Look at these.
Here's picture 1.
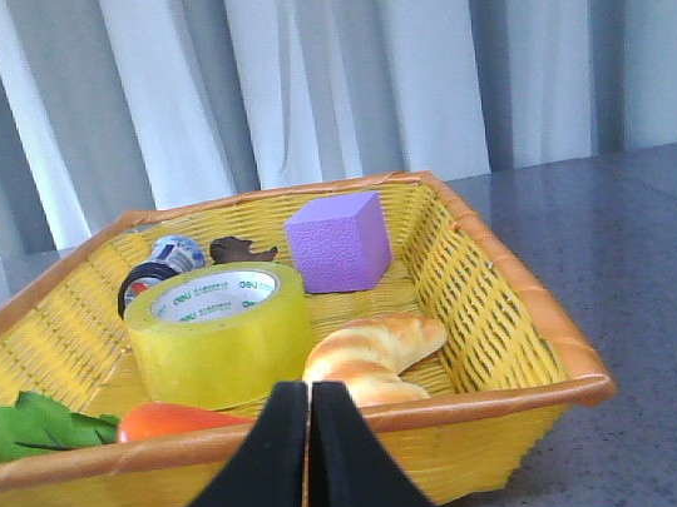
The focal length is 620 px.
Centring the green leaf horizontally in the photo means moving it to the right.
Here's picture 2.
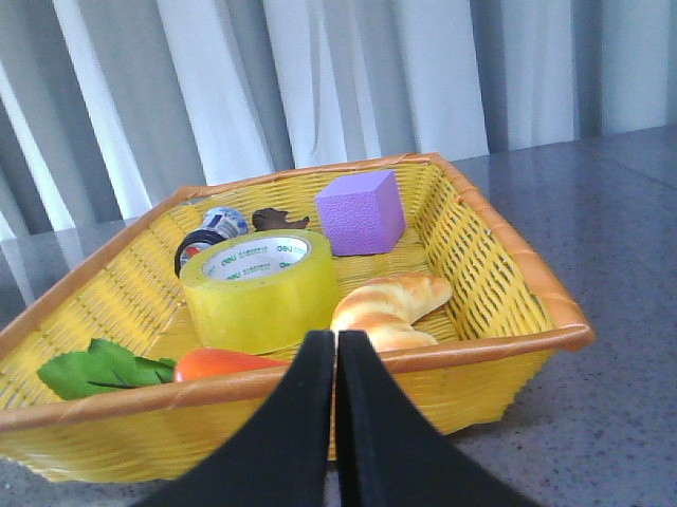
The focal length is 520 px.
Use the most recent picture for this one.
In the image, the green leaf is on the left.
